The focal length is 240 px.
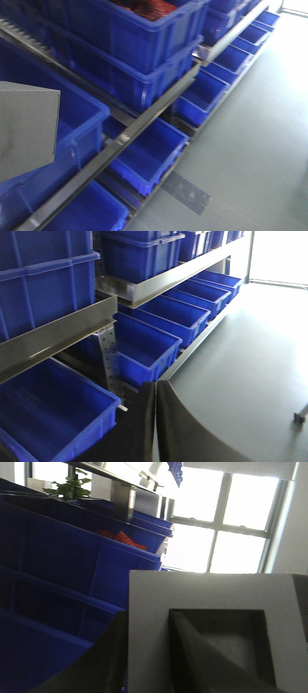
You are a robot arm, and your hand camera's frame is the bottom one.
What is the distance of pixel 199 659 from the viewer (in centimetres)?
7.6

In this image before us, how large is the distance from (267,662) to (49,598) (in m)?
0.58

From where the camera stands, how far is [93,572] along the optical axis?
1.841ft

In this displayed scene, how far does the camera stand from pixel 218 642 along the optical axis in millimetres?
120

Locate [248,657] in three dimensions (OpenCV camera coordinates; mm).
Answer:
(50, 45, 121)

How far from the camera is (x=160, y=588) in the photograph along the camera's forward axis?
11.4cm

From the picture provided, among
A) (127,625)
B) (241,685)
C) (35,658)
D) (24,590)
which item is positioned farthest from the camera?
(24,590)

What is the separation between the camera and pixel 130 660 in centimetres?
9.9

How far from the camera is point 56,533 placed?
55.2cm

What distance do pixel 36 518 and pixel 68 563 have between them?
0.12 meters

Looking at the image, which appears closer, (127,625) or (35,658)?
(127,625)

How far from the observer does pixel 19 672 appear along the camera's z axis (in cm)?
52.6

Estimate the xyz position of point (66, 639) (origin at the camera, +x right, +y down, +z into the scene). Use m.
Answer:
(-0.179, 0.153, 0.512)

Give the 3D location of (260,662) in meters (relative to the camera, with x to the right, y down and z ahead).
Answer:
(0.056, 0.048, 0.122)

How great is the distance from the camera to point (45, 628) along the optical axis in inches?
20.85

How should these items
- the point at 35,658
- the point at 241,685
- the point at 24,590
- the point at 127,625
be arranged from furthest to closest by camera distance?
the point at 24,590 > the point at 35,658 > the point at 127,625 > the point at 241,685

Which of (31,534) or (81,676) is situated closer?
(81,676)

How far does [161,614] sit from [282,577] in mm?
65

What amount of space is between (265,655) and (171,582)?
5.8 centimetres

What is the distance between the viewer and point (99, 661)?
0.08 m

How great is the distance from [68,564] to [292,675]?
1.730 feet

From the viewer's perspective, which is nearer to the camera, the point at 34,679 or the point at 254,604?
the point at 254,604

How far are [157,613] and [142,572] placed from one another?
22mm
